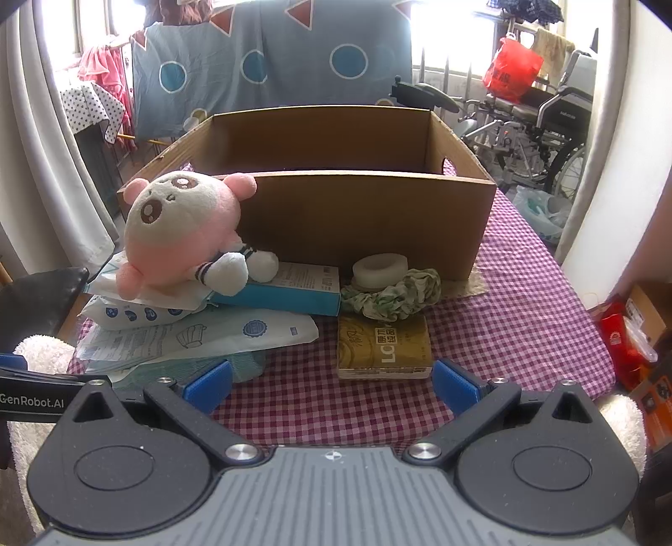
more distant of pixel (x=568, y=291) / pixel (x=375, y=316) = pixel (x=568, y=291)
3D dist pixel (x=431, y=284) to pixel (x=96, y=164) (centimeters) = 160.0
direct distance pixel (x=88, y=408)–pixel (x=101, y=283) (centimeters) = 18.6
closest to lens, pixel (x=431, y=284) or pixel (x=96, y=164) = pixel (x=431, y=284)
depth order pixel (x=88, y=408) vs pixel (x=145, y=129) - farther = pixel (x=145, y=129)
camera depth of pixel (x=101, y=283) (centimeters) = 19.8
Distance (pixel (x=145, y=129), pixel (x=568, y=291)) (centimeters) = 222.1
